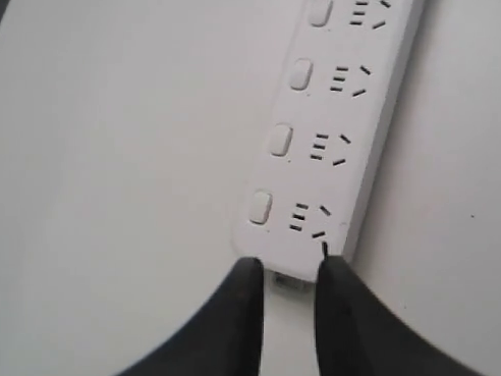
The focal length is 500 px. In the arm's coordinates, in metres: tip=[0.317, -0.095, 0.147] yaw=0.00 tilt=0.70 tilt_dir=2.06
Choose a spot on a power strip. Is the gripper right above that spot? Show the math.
Power strip: at (308, 197)
Where the gripper would land: (403, 309)
Gap right in the picture ~ -0.043 m
Gap up in the picture ~ 0.060 m
Picture right, in the arm's axes = (cos(yaw), sin(yaw)) = (cos(0.00), sin(0.00)) = (1.000, 0.000)
Picture up, in the arm's axes = (-sin(yaw), cos(yaw)) = (0.000, 1.000)
Move = gap right * picture right + gap up * picture up = -0.043 * (1.000, 0.000) + 0.060 * (0.000, 1.000) = (-0.043, 0.060) m
Goal = tip + move = (0.317, -0.095) + (-0.043, 0.060) = (0.274, -0.035) m
Length of the move = sqrt((-0.043)**2 + 0.060**2) = 0.074 m
Lined up (within 0.02 m)? 0.074 >= 0.02, so no
